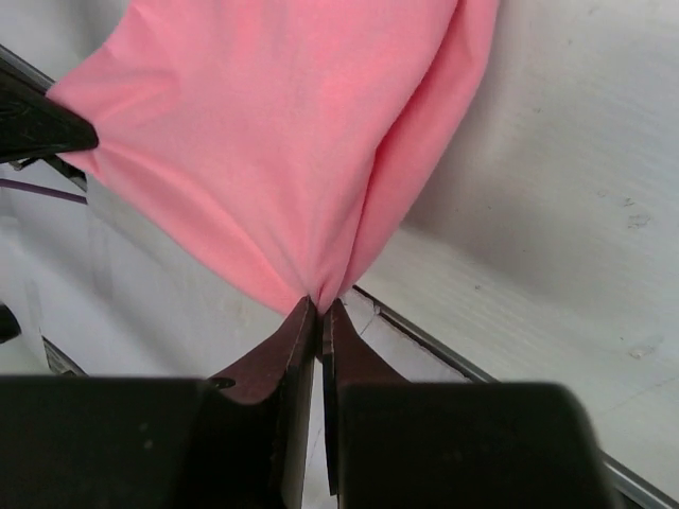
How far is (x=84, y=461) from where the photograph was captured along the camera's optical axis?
0.100 ft

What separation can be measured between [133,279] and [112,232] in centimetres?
5.0

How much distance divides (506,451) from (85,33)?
36.5 centimetres

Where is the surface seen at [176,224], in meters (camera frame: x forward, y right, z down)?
(0.209, -0.082, -0.018)

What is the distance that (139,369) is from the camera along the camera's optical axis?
511 millimetres

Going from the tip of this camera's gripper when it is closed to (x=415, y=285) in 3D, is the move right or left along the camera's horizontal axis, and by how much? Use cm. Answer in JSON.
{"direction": "right", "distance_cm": 4.5}

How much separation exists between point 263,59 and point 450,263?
0.129 m

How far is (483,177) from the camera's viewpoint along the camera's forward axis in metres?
0.171

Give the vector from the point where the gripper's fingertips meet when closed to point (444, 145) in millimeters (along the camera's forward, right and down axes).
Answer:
(6, 45, -60)

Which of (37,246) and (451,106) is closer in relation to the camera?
(451,106)

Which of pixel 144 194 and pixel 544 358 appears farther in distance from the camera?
pixel 144 194

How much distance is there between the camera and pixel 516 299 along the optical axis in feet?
0.603

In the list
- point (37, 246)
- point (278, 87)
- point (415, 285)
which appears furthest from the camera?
point (37, 246)

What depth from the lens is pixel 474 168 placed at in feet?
0.562

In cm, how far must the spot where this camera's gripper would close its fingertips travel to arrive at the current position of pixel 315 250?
2.1

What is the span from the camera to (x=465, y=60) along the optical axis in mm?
147

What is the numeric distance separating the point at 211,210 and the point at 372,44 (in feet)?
0.347

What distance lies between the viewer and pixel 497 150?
16.3 centimetres

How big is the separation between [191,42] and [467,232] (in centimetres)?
16.9

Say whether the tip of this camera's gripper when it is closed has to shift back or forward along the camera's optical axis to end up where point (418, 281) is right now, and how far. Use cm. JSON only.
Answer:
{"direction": "forward", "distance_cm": 6.1}

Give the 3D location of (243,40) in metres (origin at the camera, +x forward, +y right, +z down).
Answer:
(0.197, -0.046, -0.105)

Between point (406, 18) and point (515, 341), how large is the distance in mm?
145

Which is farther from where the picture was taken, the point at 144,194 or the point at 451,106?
the point at 144,194

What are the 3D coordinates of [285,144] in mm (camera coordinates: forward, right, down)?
(190, -25, -53)

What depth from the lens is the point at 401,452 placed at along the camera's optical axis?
0.031 meters

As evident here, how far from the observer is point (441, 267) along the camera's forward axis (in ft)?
0.654

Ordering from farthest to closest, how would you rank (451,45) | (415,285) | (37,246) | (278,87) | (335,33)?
(37,246) → (415,285) → (278,87) → (335,33) → (451,45)
